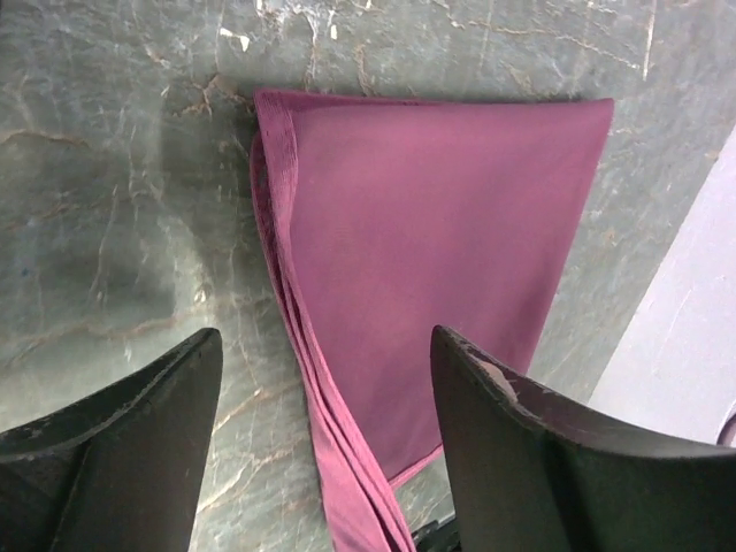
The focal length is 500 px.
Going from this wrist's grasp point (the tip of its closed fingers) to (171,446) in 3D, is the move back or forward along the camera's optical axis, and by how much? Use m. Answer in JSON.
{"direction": "back", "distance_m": 0.051}

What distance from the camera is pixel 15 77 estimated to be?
9.6cm

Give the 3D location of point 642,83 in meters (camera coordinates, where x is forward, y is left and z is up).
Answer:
(0.340, -0.180, 0.127)

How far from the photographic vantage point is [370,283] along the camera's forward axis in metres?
0.21

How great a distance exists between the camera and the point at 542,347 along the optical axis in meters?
0.43

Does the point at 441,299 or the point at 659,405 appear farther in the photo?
the point at 659,405

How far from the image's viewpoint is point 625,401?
0.69 metres

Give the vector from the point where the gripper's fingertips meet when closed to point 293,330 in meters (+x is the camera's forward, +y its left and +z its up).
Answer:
(0.029, 0.013, -0.001)

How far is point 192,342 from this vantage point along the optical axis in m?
0.13

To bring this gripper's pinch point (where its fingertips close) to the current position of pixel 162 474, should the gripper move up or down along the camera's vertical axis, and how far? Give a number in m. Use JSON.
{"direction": "down", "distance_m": 0.019}

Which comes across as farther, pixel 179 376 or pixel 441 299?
pixel 441 299

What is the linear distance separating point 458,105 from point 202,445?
6.23 inches

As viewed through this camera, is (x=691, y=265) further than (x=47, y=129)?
Yes

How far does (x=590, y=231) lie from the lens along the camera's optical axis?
0.39 m

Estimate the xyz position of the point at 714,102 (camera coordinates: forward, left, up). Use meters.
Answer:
(0.491, -0.325, 0.163)

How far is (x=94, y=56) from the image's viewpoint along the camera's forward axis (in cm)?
10.5

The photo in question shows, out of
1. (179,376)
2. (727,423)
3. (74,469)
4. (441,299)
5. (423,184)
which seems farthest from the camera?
(727,423)

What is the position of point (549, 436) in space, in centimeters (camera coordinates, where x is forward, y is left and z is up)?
(7.4, -2.6, -2.3)

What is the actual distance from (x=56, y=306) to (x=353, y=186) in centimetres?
10.0

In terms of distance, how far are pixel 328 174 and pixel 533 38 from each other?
127 millimetres

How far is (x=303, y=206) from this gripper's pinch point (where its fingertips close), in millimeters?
45

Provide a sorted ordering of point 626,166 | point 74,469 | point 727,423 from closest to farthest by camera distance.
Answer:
point 74,469, point 626,166, point 727,423

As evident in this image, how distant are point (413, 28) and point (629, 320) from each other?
591 millimetres

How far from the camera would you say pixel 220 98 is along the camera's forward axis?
0.428 feet

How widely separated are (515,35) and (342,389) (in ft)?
0.56

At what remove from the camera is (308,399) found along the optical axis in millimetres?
210

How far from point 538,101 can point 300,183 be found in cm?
15.3
